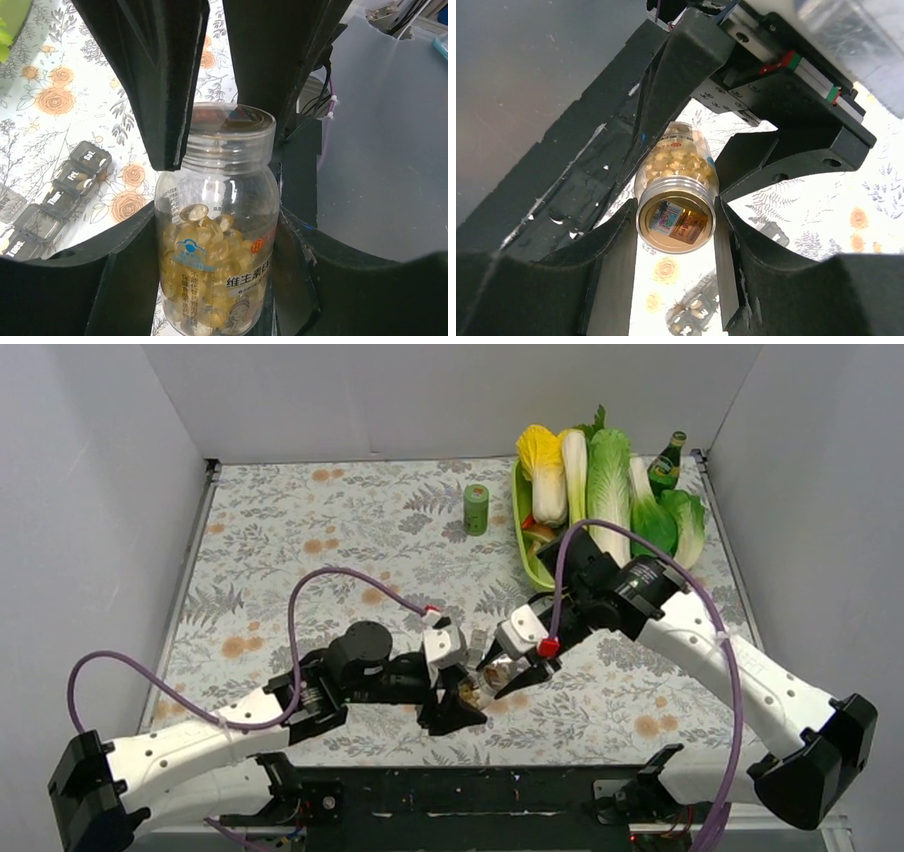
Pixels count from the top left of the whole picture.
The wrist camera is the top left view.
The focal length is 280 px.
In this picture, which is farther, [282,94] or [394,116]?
[394,116]

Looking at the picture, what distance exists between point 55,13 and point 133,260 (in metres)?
0.46

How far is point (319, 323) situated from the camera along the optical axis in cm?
7.0

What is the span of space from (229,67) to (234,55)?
34.5 centimetres

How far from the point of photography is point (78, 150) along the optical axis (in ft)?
1.01

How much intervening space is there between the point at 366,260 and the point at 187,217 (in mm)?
56

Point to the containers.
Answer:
(59, 193)

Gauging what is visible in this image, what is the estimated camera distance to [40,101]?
1.128 feet

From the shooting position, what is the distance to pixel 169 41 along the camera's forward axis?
0.06 m

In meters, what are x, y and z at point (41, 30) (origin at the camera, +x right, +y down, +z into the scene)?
(-0.251, -0.199, 0.385)

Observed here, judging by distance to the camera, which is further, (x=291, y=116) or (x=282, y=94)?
(x=291, y=116)

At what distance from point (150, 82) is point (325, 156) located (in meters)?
0.39

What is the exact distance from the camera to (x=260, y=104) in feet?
0.36

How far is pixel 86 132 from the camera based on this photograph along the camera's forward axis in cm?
34.2

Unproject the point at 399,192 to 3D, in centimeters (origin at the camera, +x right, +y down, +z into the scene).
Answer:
(28.0, 3.4, 42.0)

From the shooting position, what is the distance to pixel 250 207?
0.10 meters

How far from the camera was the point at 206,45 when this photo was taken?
446mm

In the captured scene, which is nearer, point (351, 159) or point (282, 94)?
point (282, 94)

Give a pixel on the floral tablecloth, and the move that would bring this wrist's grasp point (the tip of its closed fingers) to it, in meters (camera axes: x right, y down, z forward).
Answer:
(59,98), offset (-0.204, -0.111, 0.202)

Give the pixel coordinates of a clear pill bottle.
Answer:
[218, 294]
